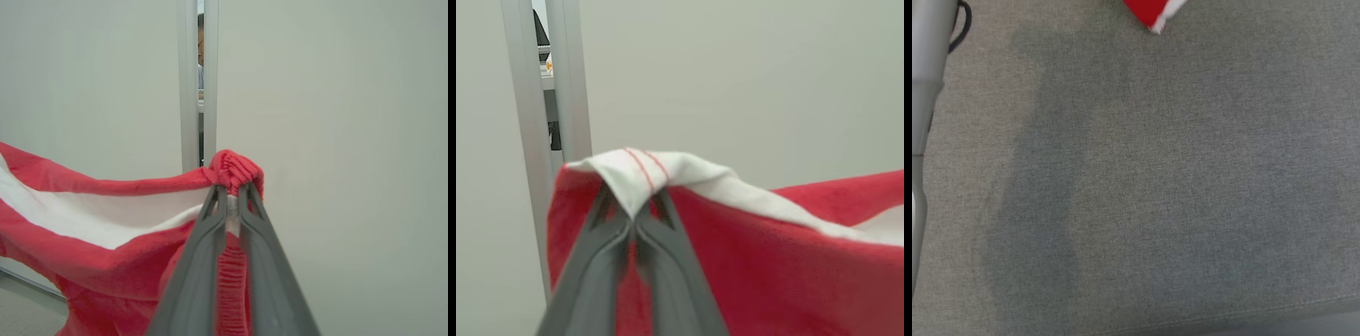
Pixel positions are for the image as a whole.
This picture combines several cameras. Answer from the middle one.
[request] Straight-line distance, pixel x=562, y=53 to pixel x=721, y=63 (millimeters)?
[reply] 223 millimeters
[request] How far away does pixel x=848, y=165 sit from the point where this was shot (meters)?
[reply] 0.710 meters
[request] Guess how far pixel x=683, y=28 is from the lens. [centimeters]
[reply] 47.8 centimeters
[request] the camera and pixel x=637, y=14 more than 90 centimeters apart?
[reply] No
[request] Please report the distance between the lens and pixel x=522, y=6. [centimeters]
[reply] 36.9 centimeters
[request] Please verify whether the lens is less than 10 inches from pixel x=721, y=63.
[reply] No
